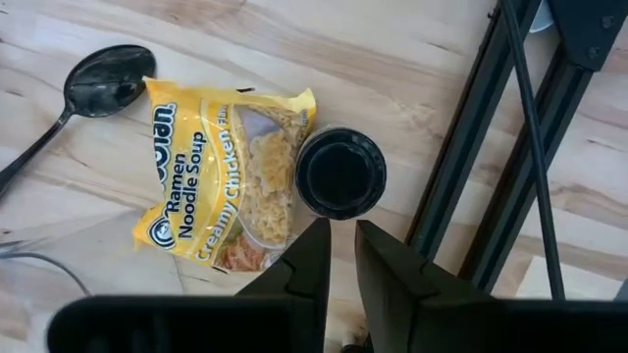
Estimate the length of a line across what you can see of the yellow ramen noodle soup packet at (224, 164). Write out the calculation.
Actual size ≈ 12.1 cm
Endpoints: (216, 265), (231, 90)
Size in the image = √((231 − 216)² + (265 − 90)²) = 176 px
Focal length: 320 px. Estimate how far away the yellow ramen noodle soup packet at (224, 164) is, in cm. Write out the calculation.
Distance = focal length × actual size ÷ size in the image = 320 × 12.1 ÷ 176 = 22.0 cm
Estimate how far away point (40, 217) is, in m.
0.27
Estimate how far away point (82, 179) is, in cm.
26.2
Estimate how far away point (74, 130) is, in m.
0.25
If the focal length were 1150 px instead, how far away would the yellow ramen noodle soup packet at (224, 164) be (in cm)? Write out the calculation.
Distance = focal length × actual size ÷ size in the image = 1150 × 12.1 ÷ 176 = 79.1 cm
